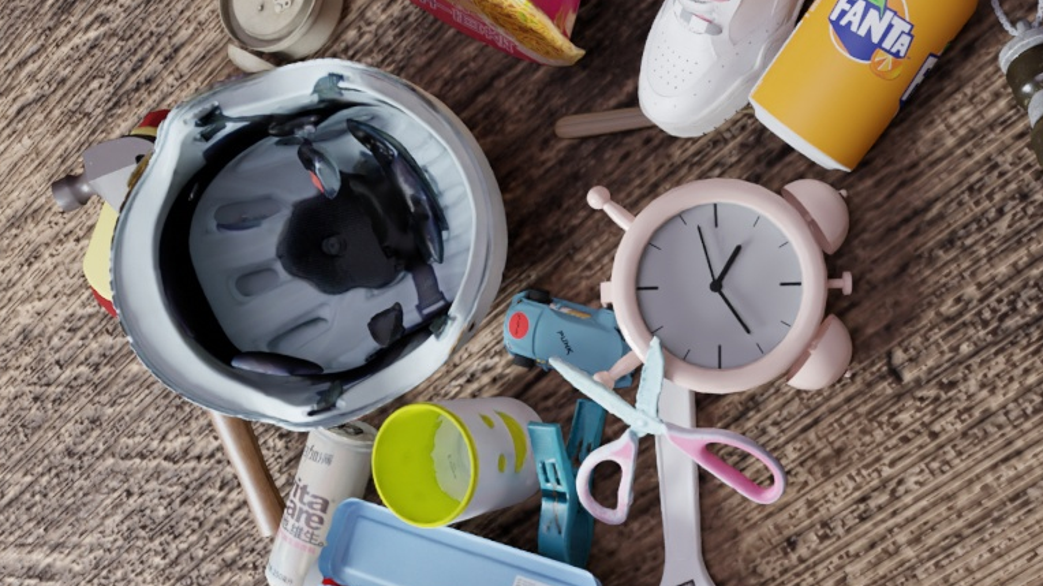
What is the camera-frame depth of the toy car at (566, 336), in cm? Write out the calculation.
Edges: (503, 321), (629, 351)
Physical size parallel to the image plane ≈ 8.9 cm
Size in the image = √((629 − 503)² + (351 − 321)²) = 130 px
Focal length ≈ 1250 px
Distance from the camera = focal length × physical size / size in the image = 1250 × 8.9 / 130 = 85.6 cm
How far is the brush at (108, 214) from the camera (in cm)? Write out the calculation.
Edges: (150, 111), (100, 307)
Physical size parallel to the image plane ≈ 15.9 cm
Size in the image = √((150 − 100)² + (307 − 111)²) = 202 px
Distance from the camera = focal length × physical size / size in the image = 1250 × 15.9 / 202 = 98.4 cm
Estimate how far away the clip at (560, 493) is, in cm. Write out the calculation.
Edges: (579, 400), (563, 562)
Physical size parallel to the image plane ≈ 11.2 cm
Size in the image = √((579 − 563)² + (562 − 400)²) = 163 px
Distance from the camera = focal length × physical size / size in the image = 1250 × 11.2 / 163 = 85.9 cm
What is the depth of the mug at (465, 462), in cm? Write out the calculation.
Edges: (371, 462), (535, 462)
Physical size parallel to the image plane ≈ 11.3 cm
Size in the image = 535 − 371 = 164 px
Distance from the camera = focal length × physical size / size in the image = 1250 × 11.3 / 164 = 86.1 cm
